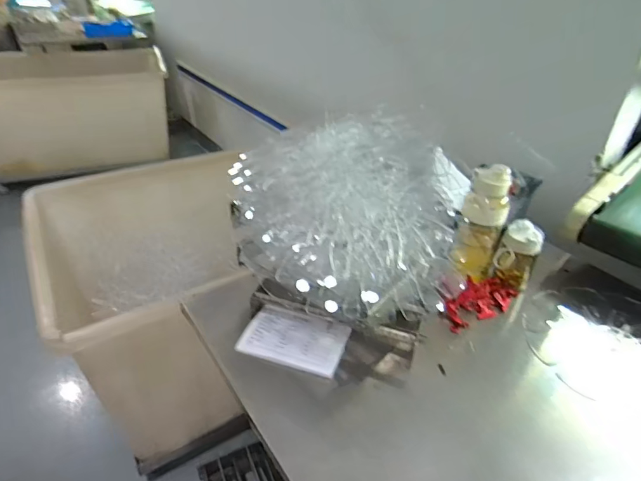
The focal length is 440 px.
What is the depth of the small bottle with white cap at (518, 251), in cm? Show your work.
Opposite edges: (531, 221), (504, 282)
Actual span ≈ 13.9 cm
Span in the image = √((531 - 504)² + (282 - 221)²) = 67 px
Distance = focal length · actual span / span in the image = 440 · 13.9 / 67 = 91.3 cm
